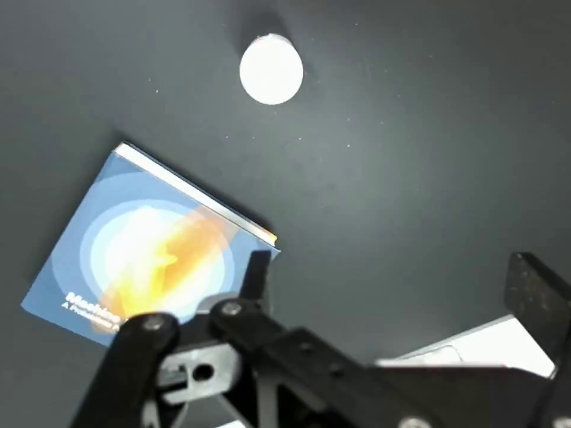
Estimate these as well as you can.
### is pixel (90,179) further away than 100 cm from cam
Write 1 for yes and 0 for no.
0

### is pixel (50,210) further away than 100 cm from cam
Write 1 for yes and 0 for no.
0

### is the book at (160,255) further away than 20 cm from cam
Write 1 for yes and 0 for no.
1

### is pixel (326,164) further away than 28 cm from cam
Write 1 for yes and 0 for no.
1

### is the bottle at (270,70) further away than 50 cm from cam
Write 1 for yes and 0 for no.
0

